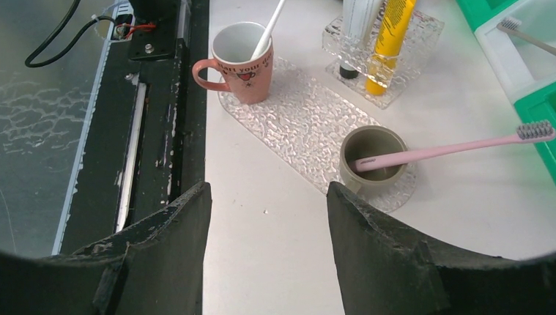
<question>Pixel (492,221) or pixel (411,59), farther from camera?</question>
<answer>Pixel (411,59)</answer>
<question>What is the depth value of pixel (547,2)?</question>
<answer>About 37.9 centimetres</answer>
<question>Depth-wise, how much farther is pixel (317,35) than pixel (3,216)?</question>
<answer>About 11.0 centimetres</answer>
